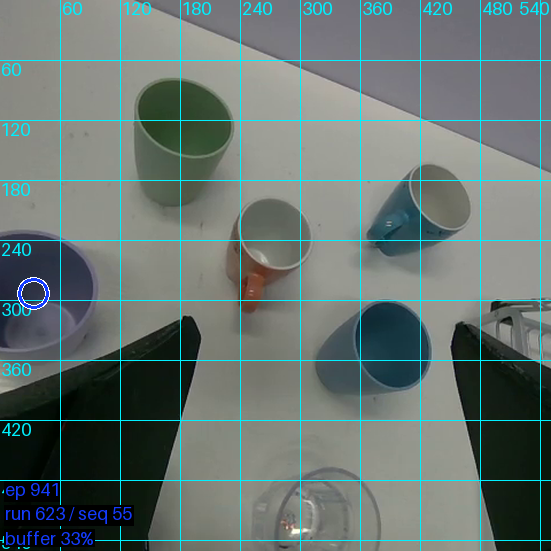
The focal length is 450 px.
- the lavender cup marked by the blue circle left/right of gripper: Left.
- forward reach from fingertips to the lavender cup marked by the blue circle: 13 centimeters.
